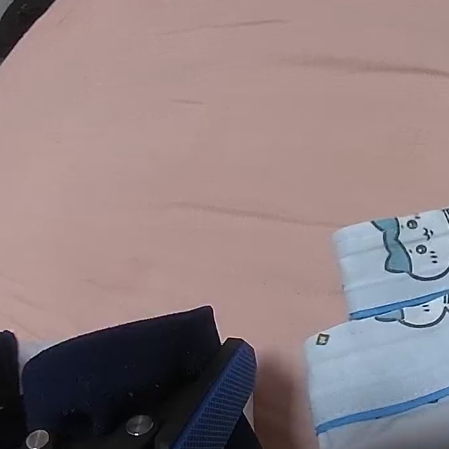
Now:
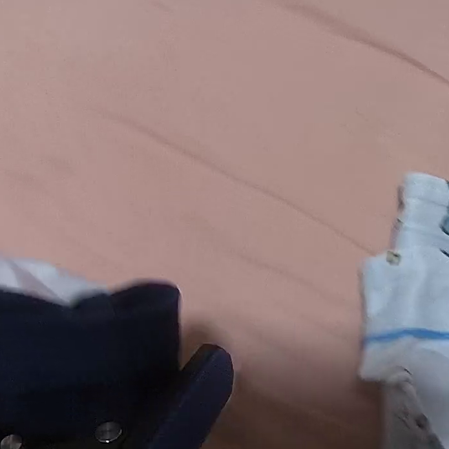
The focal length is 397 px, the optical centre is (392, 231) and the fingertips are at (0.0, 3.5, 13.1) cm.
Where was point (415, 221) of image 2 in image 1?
[356, 279]
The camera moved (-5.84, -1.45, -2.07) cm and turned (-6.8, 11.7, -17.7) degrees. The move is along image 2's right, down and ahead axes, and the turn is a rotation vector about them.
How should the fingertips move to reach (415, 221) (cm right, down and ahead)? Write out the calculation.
Same point in image 1: (356, 279)
Lens distortion: small
With the camera's turn undone = (356, 279) rotated by (6.8, -11.7, 17.7) degrees = (267, 207)
Shift in x = 267 - 415 = -148 px
Pixels from centre = 267 - 392 = -125 px
Depth = (focal length * move right - pixels from centre * move ahead) / shift = (397 * (-5.84) - (-125) * (-2.07)) / (-148) = (-2318.48 - 258.75) / (-148) = -2577.23 / (-148) = 17.4 cm
Right of the camera = (x - centre x) * depth / focal length = (415 - 392) * 17.4 / 397 = 1.0 cm
Down from the camera = (y - centre y) * depth / focal length = (221 - 231) * 17.4 / 397 = -0.4 cm
From the fingertips = (right, down, depth) - fingertips = (1.0, -0.4, 17.4) - (0.0, 3.5, 13.1) = (1.0, -3.9, 4.3) cm
Is that point where the fingertips would close? no
